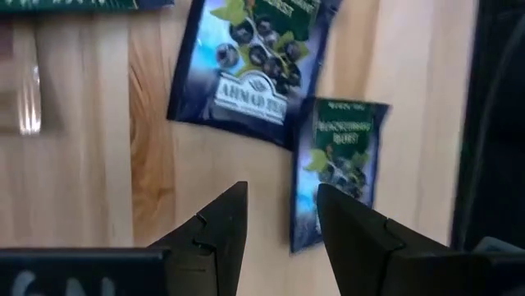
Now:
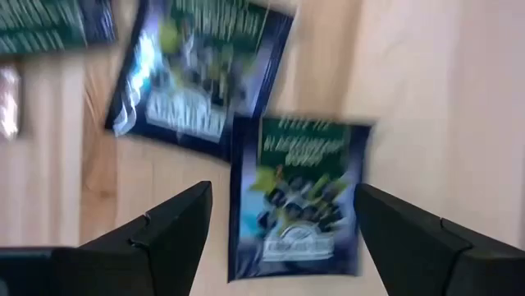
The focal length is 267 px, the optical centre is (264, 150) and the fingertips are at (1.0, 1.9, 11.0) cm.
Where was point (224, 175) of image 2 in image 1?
[286, 158]
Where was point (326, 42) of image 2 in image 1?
[356, 30]
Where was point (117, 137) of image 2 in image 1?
[172, 123]
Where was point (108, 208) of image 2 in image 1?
[166, 207]
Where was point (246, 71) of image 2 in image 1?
[302, 54]
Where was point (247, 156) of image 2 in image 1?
[306, 137]
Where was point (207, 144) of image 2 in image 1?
[273, 127]
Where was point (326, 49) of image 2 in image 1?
[356, 37]
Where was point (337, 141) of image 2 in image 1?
[366, 120]
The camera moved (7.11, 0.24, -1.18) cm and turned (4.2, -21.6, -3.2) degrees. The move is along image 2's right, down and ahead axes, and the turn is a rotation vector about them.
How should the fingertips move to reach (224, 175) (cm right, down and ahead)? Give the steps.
In image 1: (286, 158)
Lens distortion: small
Corrected for the turn = (286, 158) rotated by (-4.2, 21.6, 3.2) degrees = (395, 184)
Parallax in x = 395 − 224 = 171 px
Pixels from centre = 395 − 264 = 131 px
Depth = (focal length × move right − pixels from centre × move ahead) ÷ parallax = (267 × 7.11 − 131 × (-1.18)) ÷ 171 = (1898.37 − (-154.58)) ÷ 171 = 2052.95 ÷ 171 = 12.0 cm
Right of the camera = (x − centre x) × depth ÷ focal length = (224 − 264) × 12.0 ÷ 267 = -1.8 cm
Down from the camera = (y − centre y) × depth ÷ focal length = (175 − 150) × 12.0 ÷ 267 = 1.1 cm
From the fingertips = (right, down, depth) − fingertips = (-1.8, 1.1, 12.0) − (1.0, 1.9, 11.0) = (-2.8, -0.8, 1.0) cm
If I closed now, would that point be between the fingertips? maybe
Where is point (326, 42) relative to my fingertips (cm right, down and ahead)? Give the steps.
In image 1: (356, 30)
Lens distortion: small
Corrected for the turn = (356, 30) rotated by (-4.2, 21.6, 3.2) degrees = (495, 37)
Parallax in x = 495 − 326 = 169 px
Pixels from centre = 495 − 264 = 231 px
Depth = (focal length × move right − pixels from centre × move ahead) ÷ parallax = (267 × 7.11 − 231 × (-1.18)) ÷ 169 = (1898.37 − (-272.58)) ÷ 169 = 2170.95 ÷ 169 = 12.8 cm
Right of the camera = (x − centre x) × depth ÷ focal length = (326 − 264) × 12.8 ÷ 267 = 3.0 cm
Down from the camera = (y − centre y) × depth ÷ focal length = (42 − 150) × 12.8 ÷ 267 = -5.2 cm
From the fingertips = (right, down, depth) − fingertips = (3.0, -5.2, 12.8) − (1.0, 1.9, 11.0) = (2.0, -7.1, 1.8) cm
If I closed now, would that point be between the fingertips? no
